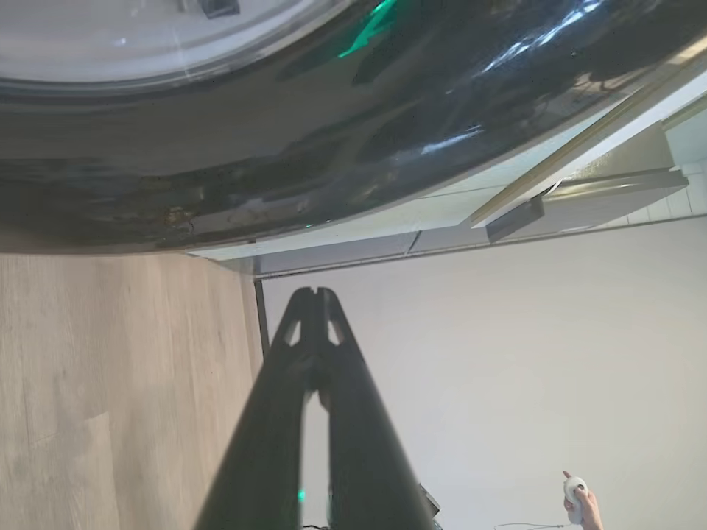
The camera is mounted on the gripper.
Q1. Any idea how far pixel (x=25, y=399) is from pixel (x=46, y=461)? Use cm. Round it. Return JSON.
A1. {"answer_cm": 12}

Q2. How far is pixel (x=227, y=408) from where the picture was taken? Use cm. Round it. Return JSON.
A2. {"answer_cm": 142}

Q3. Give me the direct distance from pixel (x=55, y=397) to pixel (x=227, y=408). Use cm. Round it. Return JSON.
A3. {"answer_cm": 89}

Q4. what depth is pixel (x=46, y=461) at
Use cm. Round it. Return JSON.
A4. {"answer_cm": 56}

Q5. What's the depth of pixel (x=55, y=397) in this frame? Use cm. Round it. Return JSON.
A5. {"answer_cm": 59}

